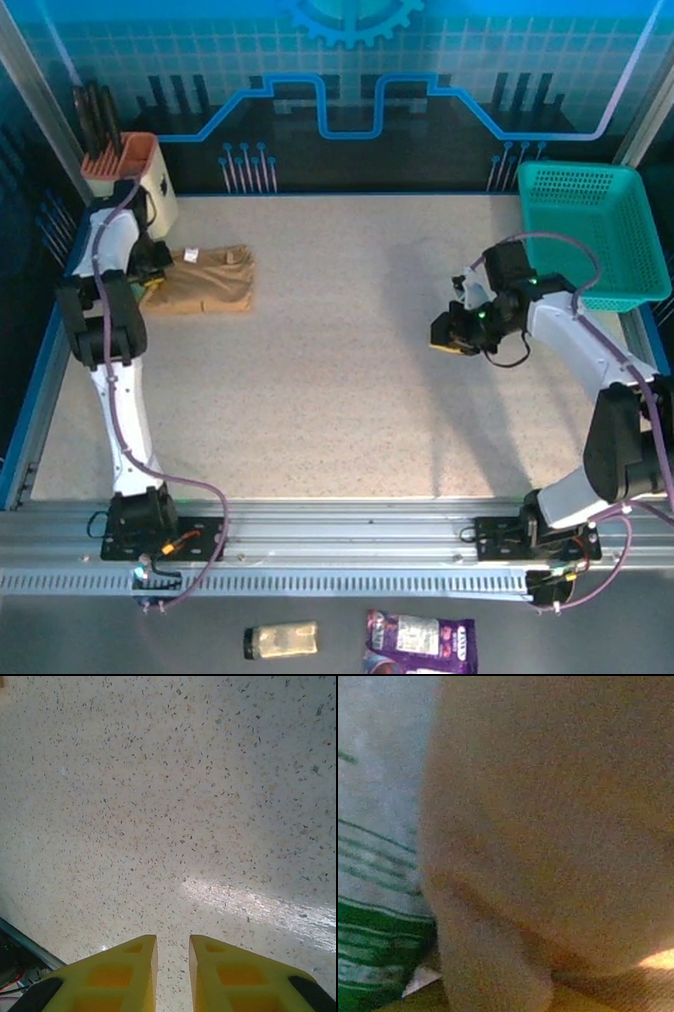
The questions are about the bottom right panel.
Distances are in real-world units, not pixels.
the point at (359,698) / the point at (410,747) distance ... 1.0 centimetres.
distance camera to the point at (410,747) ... 7.1 centimetres.
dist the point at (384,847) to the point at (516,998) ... 2.9 centimetres.
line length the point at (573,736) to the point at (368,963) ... 4.9 centimetres.
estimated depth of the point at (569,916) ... 7.1 centimetres.
